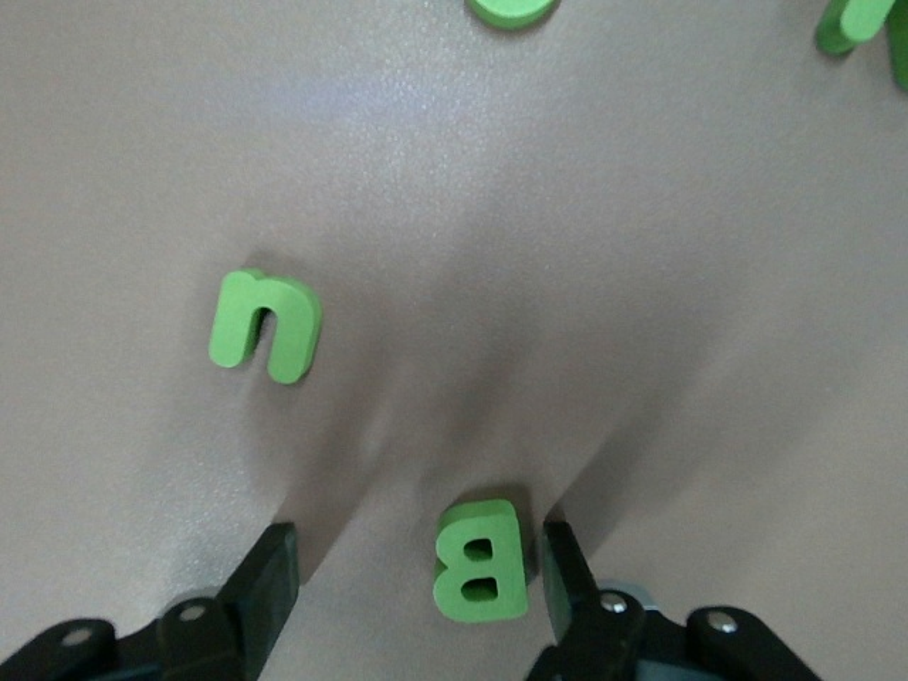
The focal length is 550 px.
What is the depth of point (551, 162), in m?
0.128
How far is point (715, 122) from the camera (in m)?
0.127
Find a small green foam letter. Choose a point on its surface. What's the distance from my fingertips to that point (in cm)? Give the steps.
Where the fingertips would meet: at (420, 542), depth ≈ 16.4 cm
Small green foam letter: at (250, 291), depth ≈ 12.8 cm
Forward = object depth - fingertip depth = 12.8 - 16.4 = -3.6 cm
Right of the fingertips ≈ -3.7 cm
Down from the fingertips ≈ -7.2 cm
Total distance = √(forward² + right² + down²) = √((-3.6)² + (-3.7)² + (-7.2)²) = 8.9 cm
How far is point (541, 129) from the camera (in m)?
0.127
